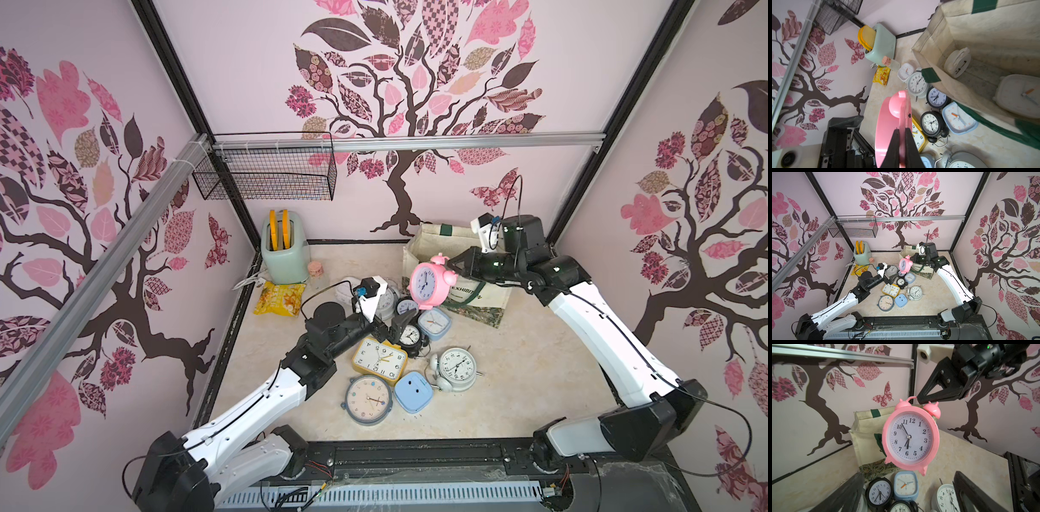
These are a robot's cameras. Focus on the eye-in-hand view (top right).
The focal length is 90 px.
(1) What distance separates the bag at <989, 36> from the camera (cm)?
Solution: 23.3
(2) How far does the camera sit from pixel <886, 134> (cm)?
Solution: 11.2
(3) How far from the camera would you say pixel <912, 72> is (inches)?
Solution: 19.0
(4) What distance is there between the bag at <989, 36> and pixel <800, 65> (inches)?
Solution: 32.3
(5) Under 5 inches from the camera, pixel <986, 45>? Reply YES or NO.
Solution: NO
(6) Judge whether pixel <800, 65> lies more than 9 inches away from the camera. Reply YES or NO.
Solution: YES
